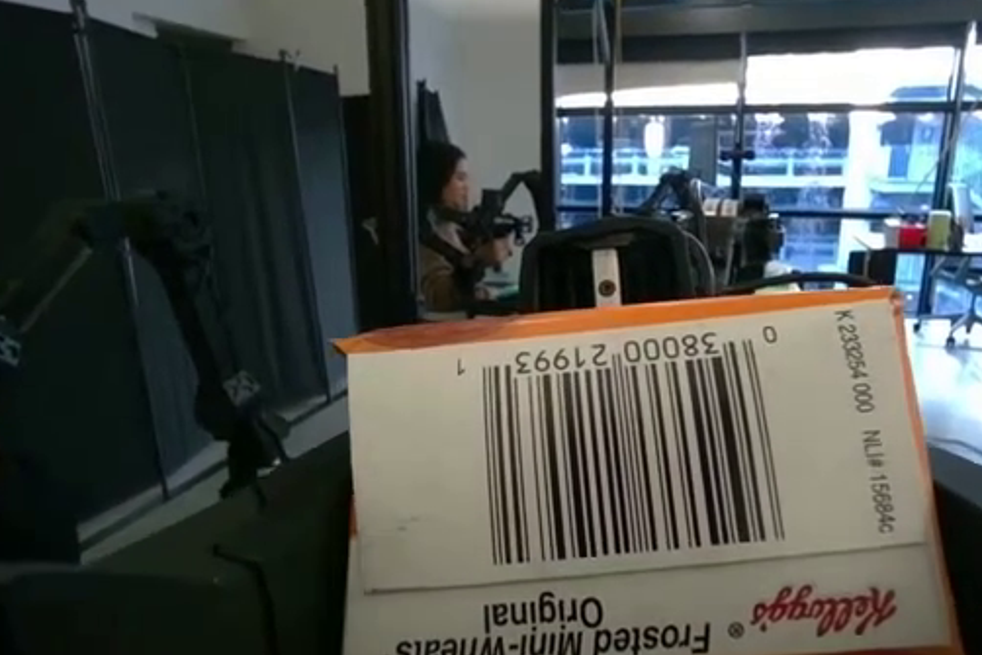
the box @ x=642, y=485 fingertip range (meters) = 0.039
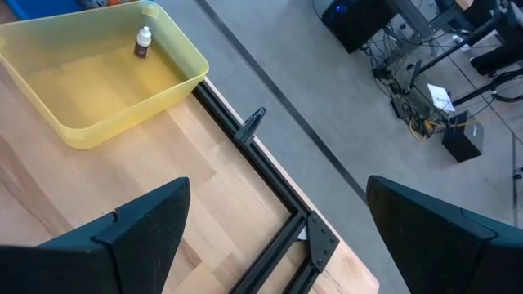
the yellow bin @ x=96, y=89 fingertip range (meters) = 0.315
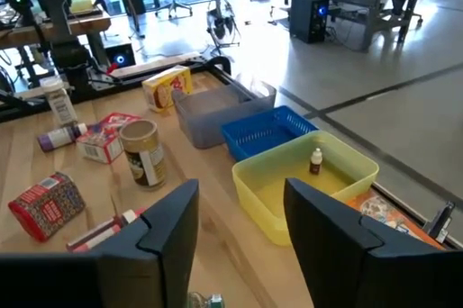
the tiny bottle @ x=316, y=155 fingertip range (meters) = 0.401
